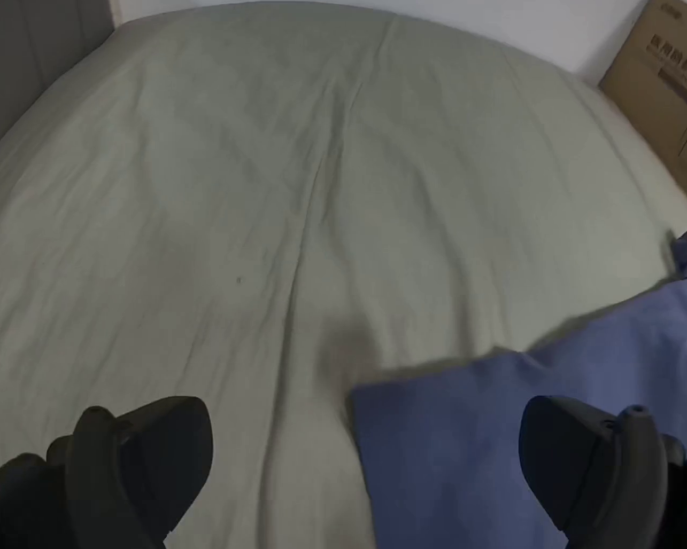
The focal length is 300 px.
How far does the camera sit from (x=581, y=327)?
18.4cm

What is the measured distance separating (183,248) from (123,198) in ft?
0.257

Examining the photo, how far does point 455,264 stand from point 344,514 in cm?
16.5

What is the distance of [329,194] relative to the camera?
210mm

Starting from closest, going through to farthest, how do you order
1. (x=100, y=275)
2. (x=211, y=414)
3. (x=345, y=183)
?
(x=211, y=414), (x=100, y=275), (x=345, y=183)

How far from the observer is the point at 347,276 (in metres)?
0.181

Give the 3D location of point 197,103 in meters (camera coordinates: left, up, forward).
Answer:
(0.148, 0.167, 0.248)

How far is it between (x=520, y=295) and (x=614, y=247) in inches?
6.80

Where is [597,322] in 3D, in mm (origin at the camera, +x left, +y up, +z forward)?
(-205, -42, 188)

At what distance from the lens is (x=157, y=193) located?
0.635ft

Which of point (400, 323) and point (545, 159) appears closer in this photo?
point (400, 323)

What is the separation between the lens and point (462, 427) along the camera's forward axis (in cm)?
14.4

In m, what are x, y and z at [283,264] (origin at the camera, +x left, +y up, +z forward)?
(0.036, 0.006, 0.180)

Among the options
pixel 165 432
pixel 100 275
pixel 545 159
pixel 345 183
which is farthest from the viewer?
pixel 545 159

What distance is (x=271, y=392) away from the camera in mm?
146

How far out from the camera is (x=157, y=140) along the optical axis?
21.9 centimetres

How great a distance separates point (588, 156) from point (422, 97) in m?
0.267

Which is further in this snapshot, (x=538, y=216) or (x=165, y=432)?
(x=538, y=216)

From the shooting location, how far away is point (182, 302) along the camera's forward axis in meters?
0.161

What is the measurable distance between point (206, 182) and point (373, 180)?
0.413 feet

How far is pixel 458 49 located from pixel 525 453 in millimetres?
598

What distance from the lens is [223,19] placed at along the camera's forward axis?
0.381m

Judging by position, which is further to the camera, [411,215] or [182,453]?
[411,215]
